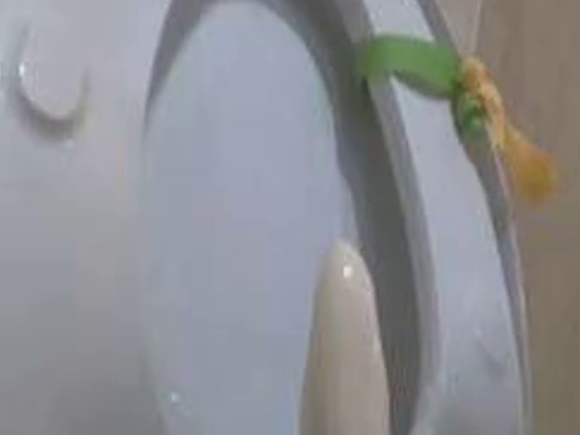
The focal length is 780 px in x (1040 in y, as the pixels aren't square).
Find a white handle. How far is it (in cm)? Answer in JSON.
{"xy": [347, 400], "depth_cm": 17.7}
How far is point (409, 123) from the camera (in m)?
0.518
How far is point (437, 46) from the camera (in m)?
0.543
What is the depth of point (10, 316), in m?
0.309
